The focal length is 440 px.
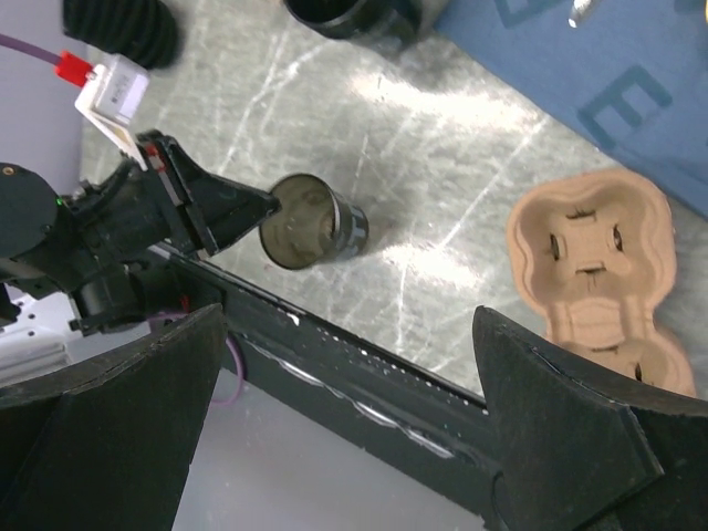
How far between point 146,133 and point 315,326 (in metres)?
0.277

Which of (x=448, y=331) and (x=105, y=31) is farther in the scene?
(x=105, y=31)

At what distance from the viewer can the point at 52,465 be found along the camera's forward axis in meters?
0.068

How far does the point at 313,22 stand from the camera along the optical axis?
0.327 m

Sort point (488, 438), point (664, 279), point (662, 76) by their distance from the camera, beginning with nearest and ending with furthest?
1. point (664, 279)
2. point (662, 76)
3. point (488, 438)

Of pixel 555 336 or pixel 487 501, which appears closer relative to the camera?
pixel 555 336

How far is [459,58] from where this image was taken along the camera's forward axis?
1.311ft

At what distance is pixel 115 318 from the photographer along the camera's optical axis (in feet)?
1.653

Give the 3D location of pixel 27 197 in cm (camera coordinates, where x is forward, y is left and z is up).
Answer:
(24.6, 19.2, 3.8)

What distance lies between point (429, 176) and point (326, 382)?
26.8 cm

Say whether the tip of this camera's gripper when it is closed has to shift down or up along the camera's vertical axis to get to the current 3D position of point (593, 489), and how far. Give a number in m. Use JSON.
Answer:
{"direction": "down", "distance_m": 0.019}

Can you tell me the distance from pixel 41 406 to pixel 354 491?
1.713 ft

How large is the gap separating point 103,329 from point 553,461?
54.0 cm

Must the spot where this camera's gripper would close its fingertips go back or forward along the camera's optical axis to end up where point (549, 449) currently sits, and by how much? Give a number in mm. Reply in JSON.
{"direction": "back", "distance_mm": 61}

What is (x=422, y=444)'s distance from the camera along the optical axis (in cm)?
46.7

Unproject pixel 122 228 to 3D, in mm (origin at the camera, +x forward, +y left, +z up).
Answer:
(314, 175, 25)

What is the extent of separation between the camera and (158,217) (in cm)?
32.7

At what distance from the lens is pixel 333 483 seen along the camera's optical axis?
21.08 inches

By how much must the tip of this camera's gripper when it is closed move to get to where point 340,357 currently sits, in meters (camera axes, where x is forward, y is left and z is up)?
(0.359, 0.020, -0.092)

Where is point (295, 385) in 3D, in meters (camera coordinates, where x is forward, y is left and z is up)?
(0.540, 0.082, -0.152)

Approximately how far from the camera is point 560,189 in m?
0.308

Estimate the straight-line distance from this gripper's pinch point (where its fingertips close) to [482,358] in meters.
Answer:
0.047

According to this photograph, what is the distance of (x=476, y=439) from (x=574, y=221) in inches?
9.40

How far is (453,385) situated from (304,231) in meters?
0.218

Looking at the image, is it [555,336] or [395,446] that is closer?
[555,336]

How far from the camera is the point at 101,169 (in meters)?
0.680

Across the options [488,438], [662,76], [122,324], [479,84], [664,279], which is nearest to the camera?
[664,279]
